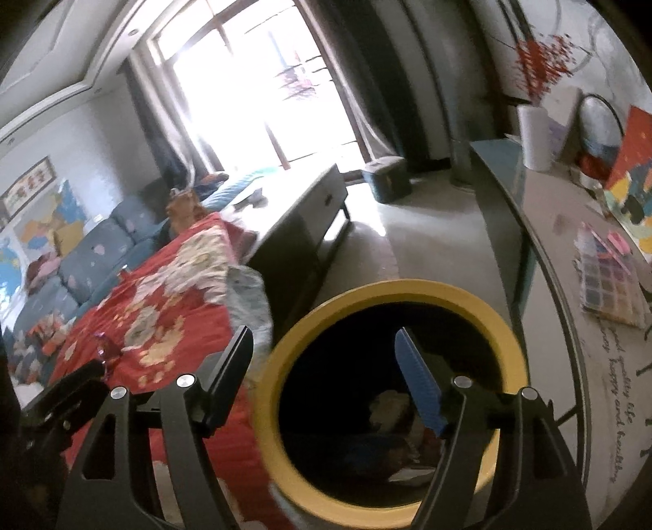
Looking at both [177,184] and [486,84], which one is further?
[177,184]

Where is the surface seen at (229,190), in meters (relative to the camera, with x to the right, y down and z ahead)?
(-0.709, -0.585, 1.717)

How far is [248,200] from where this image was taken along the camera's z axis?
127.5 centimetres

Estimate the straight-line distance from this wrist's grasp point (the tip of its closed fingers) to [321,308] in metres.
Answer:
0.183

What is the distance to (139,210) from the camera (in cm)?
225.5

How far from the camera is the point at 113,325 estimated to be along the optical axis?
38.6cm

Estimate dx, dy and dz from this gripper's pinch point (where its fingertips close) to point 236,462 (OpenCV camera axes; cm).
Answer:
(-6.5, 10.5, 0.4)

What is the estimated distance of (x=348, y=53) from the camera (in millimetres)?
1183

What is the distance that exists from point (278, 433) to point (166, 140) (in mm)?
2841

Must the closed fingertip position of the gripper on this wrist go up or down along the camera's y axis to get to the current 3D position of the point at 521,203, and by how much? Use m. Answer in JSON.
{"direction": "up", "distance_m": 0.186}

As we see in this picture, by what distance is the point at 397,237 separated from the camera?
126.9 cm

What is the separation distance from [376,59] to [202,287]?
1.729m

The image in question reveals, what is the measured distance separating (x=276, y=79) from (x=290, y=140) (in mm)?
641

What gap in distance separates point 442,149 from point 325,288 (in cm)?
136.8

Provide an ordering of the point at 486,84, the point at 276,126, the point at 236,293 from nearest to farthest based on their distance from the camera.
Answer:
the point at 236,293 < the point at 486,84 < the point at 276,126

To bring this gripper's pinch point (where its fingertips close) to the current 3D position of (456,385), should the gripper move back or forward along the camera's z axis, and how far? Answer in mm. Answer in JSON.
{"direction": "back", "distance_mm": 62}

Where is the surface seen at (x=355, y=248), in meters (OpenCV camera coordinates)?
(0.170, -0.104, 1.334)

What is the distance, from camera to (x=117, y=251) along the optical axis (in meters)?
1.970

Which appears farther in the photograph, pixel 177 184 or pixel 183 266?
pixel 177 184

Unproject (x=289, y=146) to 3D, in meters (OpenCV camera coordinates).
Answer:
(-0.339, -1.186, 2.218)

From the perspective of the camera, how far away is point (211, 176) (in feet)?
7.592

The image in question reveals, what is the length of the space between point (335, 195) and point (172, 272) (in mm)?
1053

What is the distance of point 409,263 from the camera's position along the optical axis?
42.59 inches

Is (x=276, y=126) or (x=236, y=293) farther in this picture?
(x=276, y=126)

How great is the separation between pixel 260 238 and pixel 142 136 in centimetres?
309.8

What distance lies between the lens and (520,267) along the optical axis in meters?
0.450

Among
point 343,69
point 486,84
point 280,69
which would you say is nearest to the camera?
point 486,84
